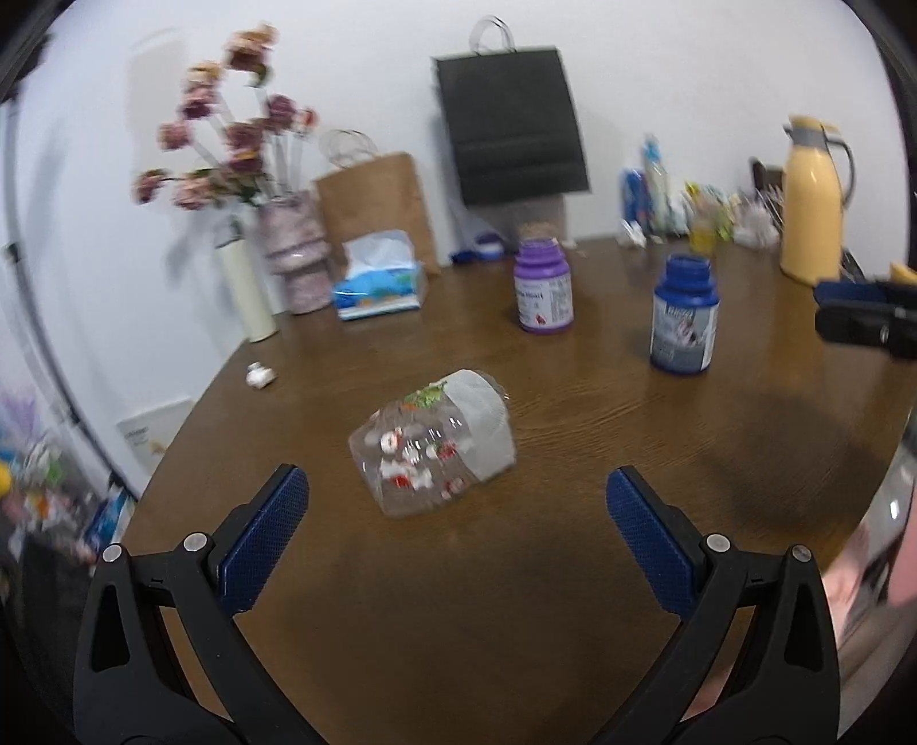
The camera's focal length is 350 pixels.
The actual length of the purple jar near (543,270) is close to 10.3 cm.
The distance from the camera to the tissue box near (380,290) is 51.7 cm.
